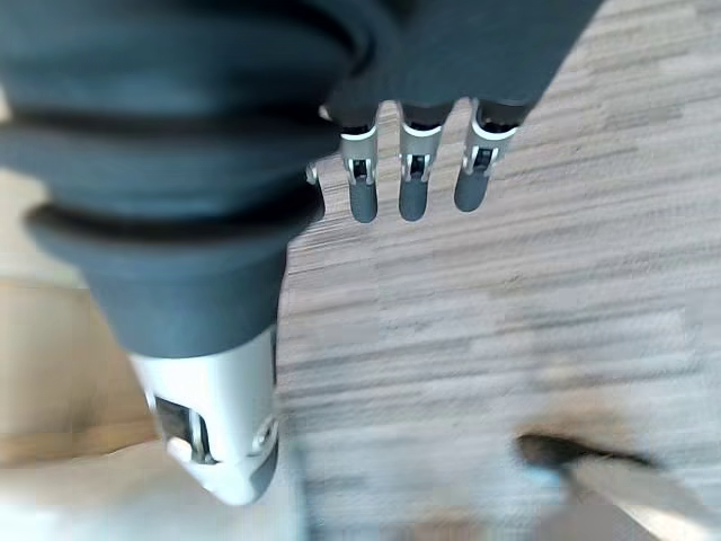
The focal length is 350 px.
Input: Report the depth value at the spot at pixel (544, 78). (Unit: cm) Round it. Format: JSON
Output: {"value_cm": 8}
Input: Which one is closer to the lens, the spot at pixel (409, 149) or the spot at pixel (257, 396), in this image? Format: JSON
Output: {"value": "spot at pixel (257, 396)"}
Input: What is the distance between the camera and the spot at pixel (420, 339)? (Unit: cm) Round it. Format: JSON
Output: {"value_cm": 60}
